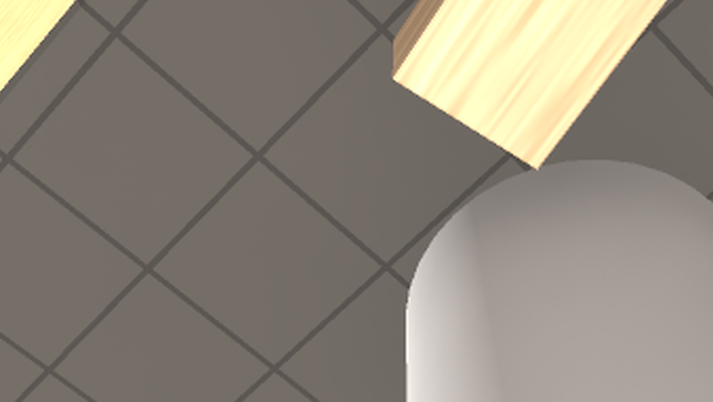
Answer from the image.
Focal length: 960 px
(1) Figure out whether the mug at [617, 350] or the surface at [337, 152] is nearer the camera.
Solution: the mug at [617, 350]
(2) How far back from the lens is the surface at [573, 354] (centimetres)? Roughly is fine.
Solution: 15 cm
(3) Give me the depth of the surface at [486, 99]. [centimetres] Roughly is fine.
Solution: 19 cm
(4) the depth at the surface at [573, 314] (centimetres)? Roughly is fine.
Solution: 16 cm
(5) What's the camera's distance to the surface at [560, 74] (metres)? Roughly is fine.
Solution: 0.18 m
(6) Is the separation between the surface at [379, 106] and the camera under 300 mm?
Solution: yep
